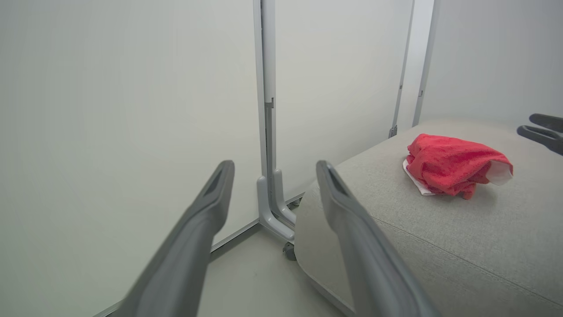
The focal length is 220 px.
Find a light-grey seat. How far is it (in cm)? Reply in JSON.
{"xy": [477, 245], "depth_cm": 30.0}
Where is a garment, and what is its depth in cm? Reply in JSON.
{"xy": [454, 163], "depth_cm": 36.8}
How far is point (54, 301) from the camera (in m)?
0.414
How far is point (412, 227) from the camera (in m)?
0.353
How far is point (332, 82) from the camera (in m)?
0.915
